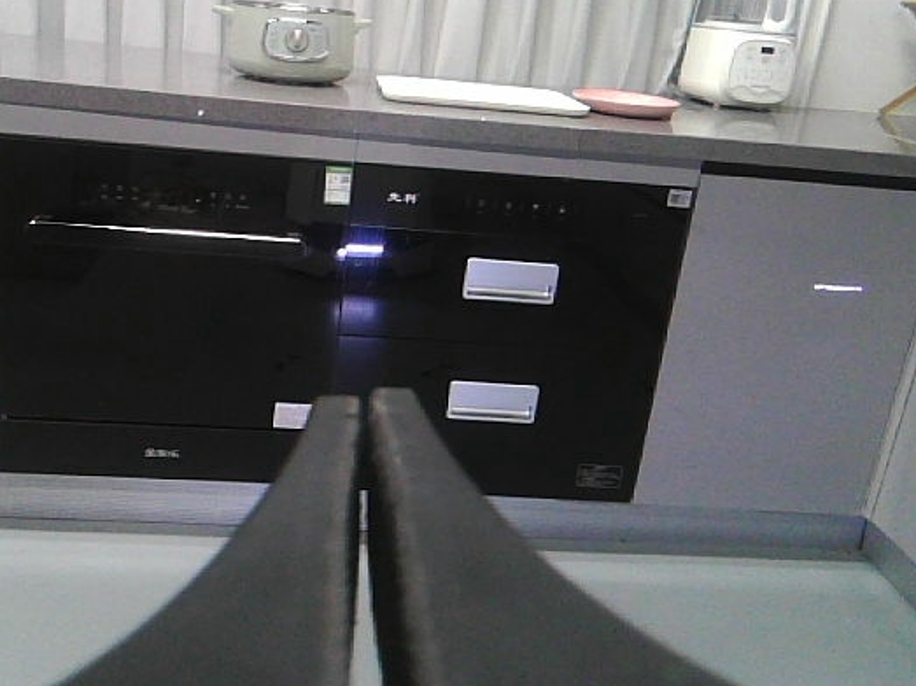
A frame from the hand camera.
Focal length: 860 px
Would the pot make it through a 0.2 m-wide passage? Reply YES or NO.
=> YES.
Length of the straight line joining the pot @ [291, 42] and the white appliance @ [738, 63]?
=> 0.97 m.
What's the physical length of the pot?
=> 0.23 m.
